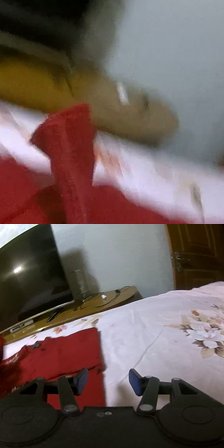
Q1. Range to the point at (194, 172) in millimetres? Just the number.
A1. 472

Q2. what is distance of the point at (85, 54) to the camera
(in millimetres) Just the number.
A2. 950

Q3. depth from camera for the point at (8, 119)
(in millimetres) Just the number.
A3. 325

Q4. How far do you reckon the point at (125, 65) is from the point at (122, 138) in millimetres? Just the number.
A4. 448

Q5. Pick the farther one: the point at (0, 169) or the point at (8, 30).
A5. point at (8, 30)

Q6. Tell me the distance between the camera and the point at (125, 65). (in millimetres) Just the number.
A6. 1118

Q7. distance between the point at (8, 119) and the point at (8, 30) in millimetres? Just the number.
A7. 462

Q8. Between the point at (194, 172) and the point at (85, 54), how far is it in millimetres? Just the number.
A8. 604

